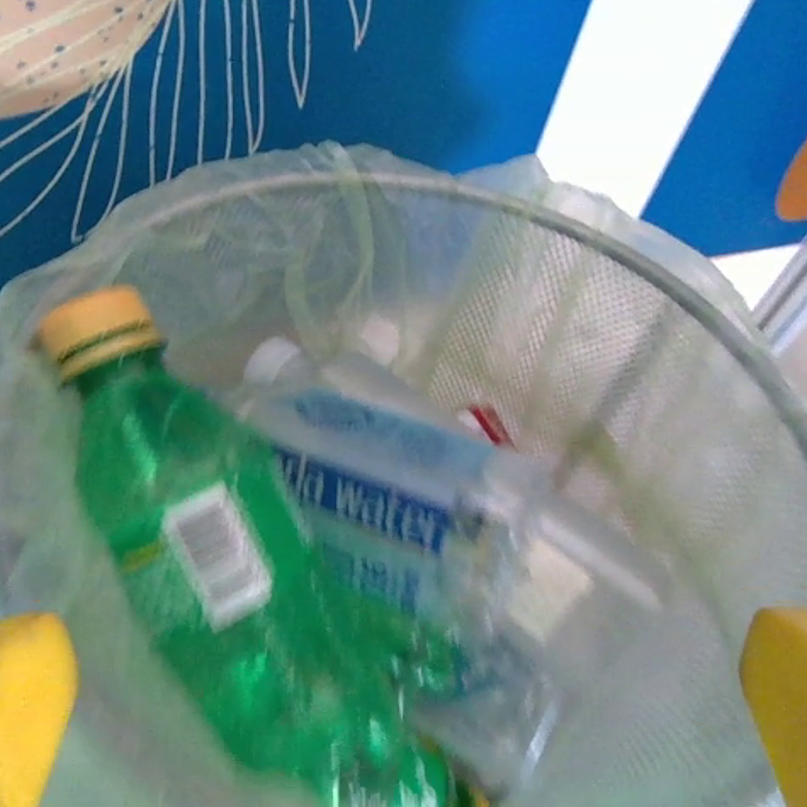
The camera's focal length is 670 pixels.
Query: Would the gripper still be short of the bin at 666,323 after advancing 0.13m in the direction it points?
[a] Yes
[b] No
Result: [a] Yes
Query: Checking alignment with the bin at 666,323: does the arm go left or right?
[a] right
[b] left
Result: [a] right
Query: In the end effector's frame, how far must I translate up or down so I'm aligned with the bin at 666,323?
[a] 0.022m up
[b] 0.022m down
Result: [b] 0.022m down
